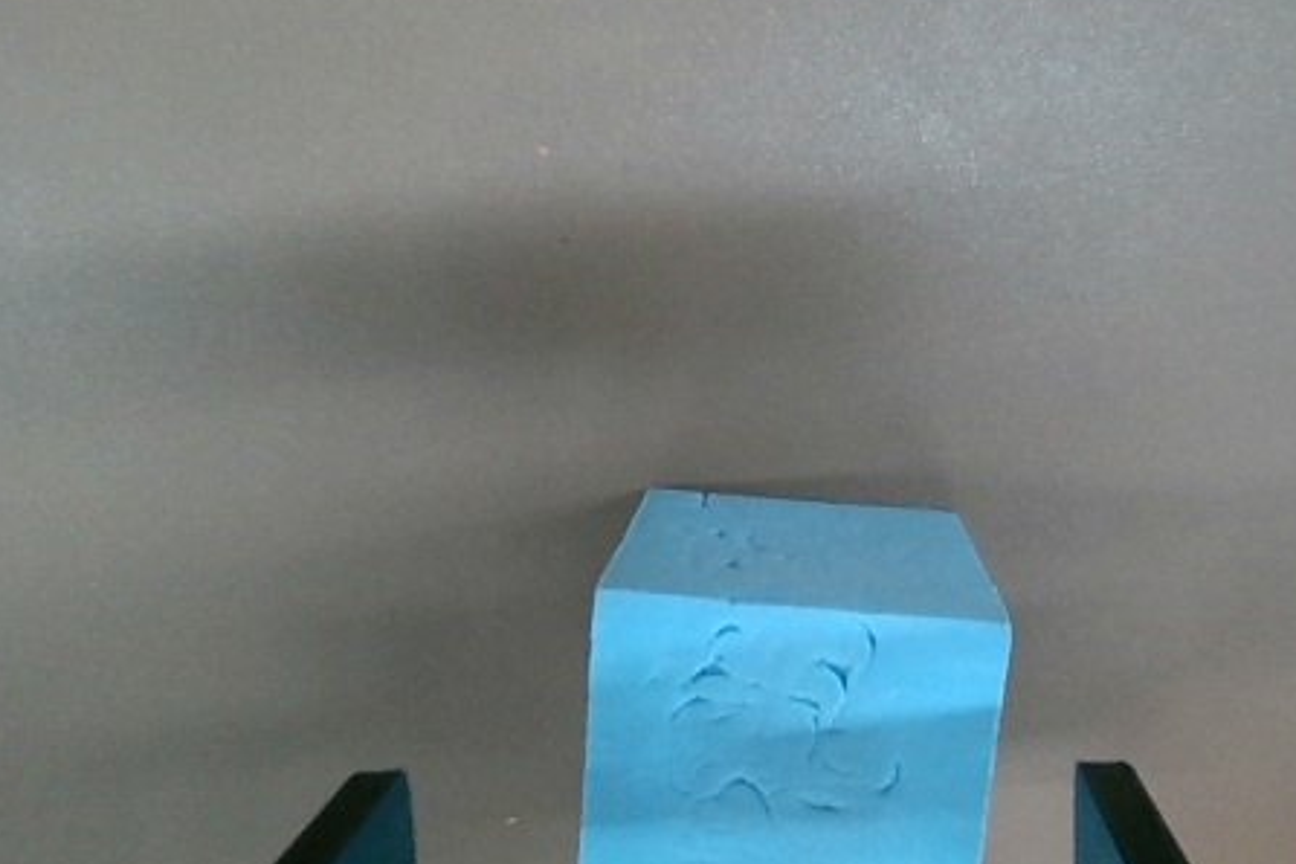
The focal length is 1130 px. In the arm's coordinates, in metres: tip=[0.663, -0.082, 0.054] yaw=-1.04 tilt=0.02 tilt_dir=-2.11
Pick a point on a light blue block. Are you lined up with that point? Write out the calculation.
Light blue block: at (801, 656)
Where the gripper would land: (745, 781)
Offset right in the image ≈ 0.009 m
Offset up in the image ≈ 0.019 m
Image right, in the arm's axes = (cos(yaw), sin(yaw)) = (cos(-1.04), sin(-1.04)) = (0.506, -0.862)
Image up, in the arm's axes = (-sin(yaw), cos(yaw)) = (0.862, 0.506)
Move = offset right × image right + offset up × image up = 0.009 × (0.506, -0.862) + 0.019 × (0.862, 0.506) = (0.021, 0.002) m
Goal = tip + move = (0.663, -0.082) + (0.021, 0.002) = (0.684, -0.080) m
Length of the move = √(0.021² + 0.002²) = 0.021 m
Lined up (within 0.02 m)? 0.021 ≥ 0.02, so no
